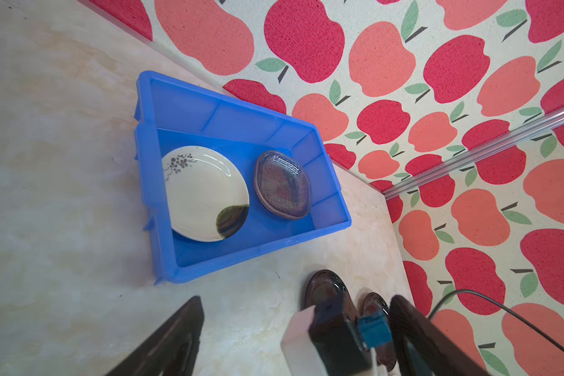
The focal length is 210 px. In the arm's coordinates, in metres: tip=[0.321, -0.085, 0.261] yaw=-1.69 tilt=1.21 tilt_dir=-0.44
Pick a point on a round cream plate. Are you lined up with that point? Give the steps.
Round cream plate: at (204, 193)
Where the gripper would land, going straight down: (154, 333)
Offset right in the picture ≈ 0.008 m
Offset up in the picture ≈ 0.180 m
Picture right, in the arm's axes = (cos(yaw), sin(yaw)) = (cos(-1.69), sin(-1.69)) = (-0.119, -0.993)
Picture up, in the arm's axes = (-sin(yaw), cos(yaw)) = (0.993, -0.119)
Move = offset right × picture right + offset up × picture up = 0.008 × (-0.119, -0.993) + 0.180 × (0.993, -0.119) = (0.178, -0.029) m
New position = tip + move = (0.321, -0.085) + (0.178, -0.029) = (0.499, -0.114) m
Length of the move = √(0.178² + (-0.029)²) = 0.180 m
Lined up (within 0.02 m)? 0.180 ≥ 0.02, so no
